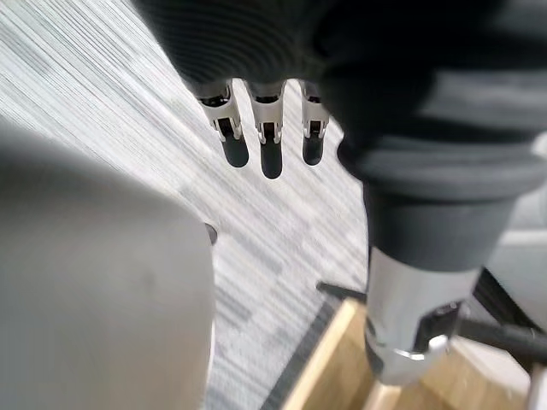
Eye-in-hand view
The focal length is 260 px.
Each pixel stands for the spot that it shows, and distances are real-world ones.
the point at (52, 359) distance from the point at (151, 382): 2.4 inches
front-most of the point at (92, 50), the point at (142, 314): the point at (142, 314)
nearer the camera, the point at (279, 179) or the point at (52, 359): the point at (52, 359)
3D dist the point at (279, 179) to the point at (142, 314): 19.2 inches
